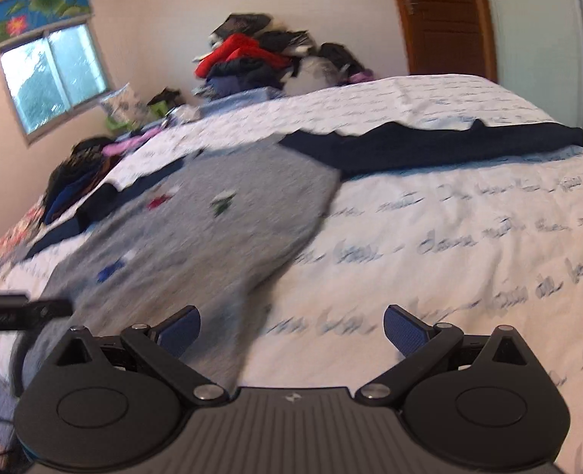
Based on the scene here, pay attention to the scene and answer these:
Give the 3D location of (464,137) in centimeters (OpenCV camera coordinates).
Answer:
(22.7, -13.1, 30.7)

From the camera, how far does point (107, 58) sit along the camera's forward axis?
6.601 ft

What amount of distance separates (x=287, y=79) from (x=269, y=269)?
2.05m

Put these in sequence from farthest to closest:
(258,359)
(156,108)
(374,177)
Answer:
1. (156,108)
2. (374,177)
3. (258,359)

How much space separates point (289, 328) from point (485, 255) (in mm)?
157

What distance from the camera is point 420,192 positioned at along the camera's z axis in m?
0.26

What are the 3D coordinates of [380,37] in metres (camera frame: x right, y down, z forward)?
(0.757, -1.708, 1.903)

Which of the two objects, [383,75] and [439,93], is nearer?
[439,93]

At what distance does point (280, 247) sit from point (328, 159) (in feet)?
0.55

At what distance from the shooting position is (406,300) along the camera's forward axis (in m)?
0.18

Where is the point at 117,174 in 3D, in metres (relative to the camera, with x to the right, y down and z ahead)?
(-0.480, -0.174, 0.668)

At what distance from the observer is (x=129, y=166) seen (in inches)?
26.79

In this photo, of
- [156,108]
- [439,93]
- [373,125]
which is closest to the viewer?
[373,125]

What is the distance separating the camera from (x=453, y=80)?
56.9 centimetres

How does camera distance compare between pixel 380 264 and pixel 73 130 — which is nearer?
pixel 380 264

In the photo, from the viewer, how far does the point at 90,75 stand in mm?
1928

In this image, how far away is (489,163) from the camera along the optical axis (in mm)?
268

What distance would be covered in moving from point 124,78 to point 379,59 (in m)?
2.53

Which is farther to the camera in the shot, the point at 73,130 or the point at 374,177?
the point at 73,130

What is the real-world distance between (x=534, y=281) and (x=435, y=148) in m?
0.22

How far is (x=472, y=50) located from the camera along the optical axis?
1676 mm

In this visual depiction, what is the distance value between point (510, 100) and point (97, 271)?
2.532 feet

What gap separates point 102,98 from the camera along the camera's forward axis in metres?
1.93
